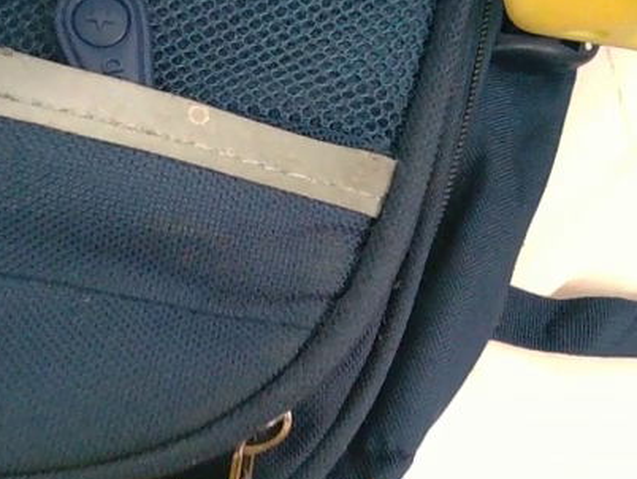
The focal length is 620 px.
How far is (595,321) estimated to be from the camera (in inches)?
9.89

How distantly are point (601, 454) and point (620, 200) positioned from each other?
0.342 feet

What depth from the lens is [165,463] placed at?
3.39 inches

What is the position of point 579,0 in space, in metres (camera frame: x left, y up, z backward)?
(-0.042, 0.039, -0.108)

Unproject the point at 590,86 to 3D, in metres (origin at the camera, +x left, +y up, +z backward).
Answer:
(-0.115, 0.064, -0.280)

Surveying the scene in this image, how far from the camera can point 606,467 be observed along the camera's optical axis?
0.809ft

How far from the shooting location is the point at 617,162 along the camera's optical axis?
277mm

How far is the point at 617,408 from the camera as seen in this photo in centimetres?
25.4

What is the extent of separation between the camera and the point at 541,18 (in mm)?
112

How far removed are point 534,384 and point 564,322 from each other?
27 mm

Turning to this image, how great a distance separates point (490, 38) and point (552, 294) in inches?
6.48

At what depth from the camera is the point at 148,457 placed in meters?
0.086

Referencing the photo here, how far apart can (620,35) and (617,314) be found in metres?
0.170

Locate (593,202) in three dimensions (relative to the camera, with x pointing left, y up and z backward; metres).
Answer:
(-0.113, 0.015, -0.268)

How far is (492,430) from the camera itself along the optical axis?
0.232 m

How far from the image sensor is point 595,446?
0.809 feet
